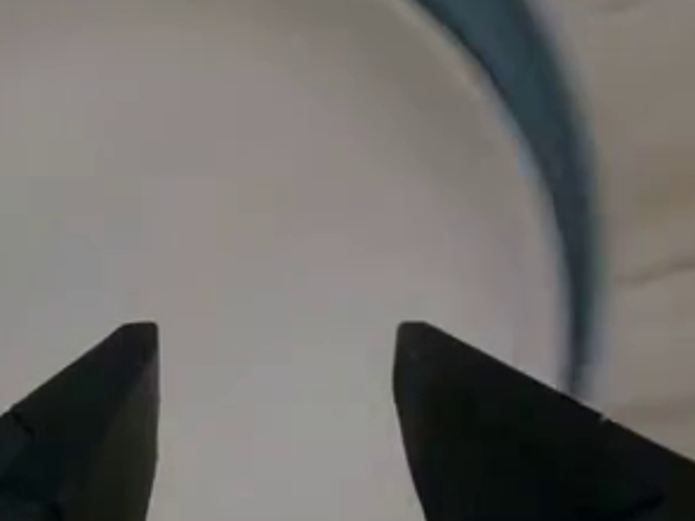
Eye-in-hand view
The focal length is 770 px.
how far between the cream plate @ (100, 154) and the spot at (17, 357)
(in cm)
5.4
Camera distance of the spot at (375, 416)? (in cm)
19.9
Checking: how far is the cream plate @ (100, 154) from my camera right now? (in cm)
17.7
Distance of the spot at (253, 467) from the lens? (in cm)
19.5
